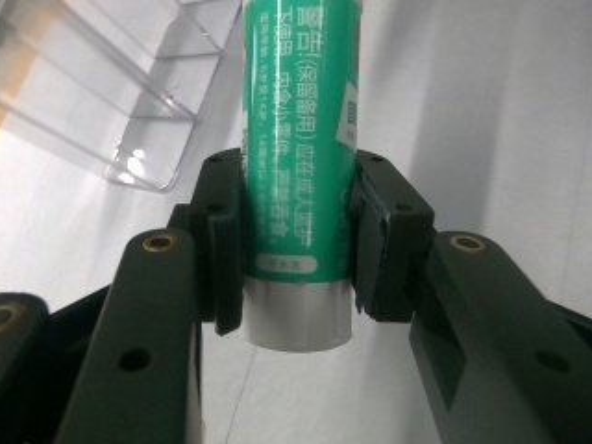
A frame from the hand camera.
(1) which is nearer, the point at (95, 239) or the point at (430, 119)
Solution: The point at (430, 119)
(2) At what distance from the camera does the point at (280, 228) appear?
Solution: Around 91 millimeters
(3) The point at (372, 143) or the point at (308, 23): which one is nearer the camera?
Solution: The point at (308, 23)
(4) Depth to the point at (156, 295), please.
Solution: Around 61 millimeters
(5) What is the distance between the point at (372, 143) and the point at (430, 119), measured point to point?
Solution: Around 23 millimeters
